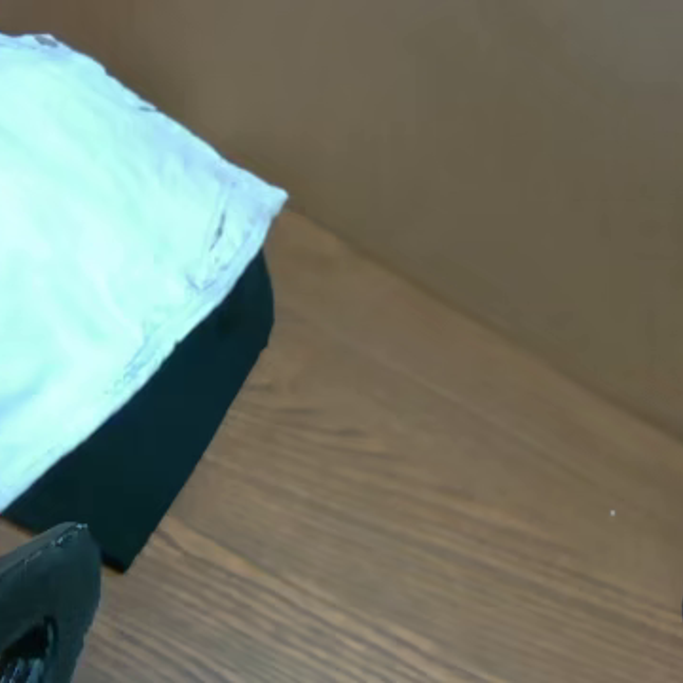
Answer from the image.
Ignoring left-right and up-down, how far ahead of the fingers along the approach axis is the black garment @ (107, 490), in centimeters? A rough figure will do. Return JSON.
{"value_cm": 14}

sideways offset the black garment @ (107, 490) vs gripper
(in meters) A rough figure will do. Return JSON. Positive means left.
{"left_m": 0.12}

